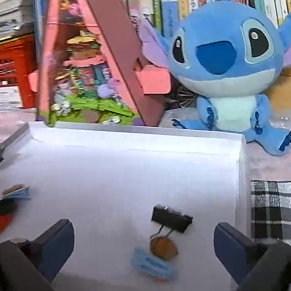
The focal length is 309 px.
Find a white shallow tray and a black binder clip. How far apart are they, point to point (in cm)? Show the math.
White shallow tray: pixel (134, 140), depth ≈ 38.5 cm
Black binder clip: pixel (171, 217), depth ≈ 26.9 cm
Difference in the image plane ≈ 8.2 cm
Depth difference = 38.5 - 26.9 = 11.6 cm
Total distance = √(difference in the image plane² + depth difference²) = √(8.2² + 11.6²) = 14.2 cm
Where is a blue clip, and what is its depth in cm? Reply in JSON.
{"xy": [155, 266], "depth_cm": 22.7}
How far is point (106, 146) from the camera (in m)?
0.394
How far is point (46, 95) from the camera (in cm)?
42.7
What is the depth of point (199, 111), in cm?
39.6
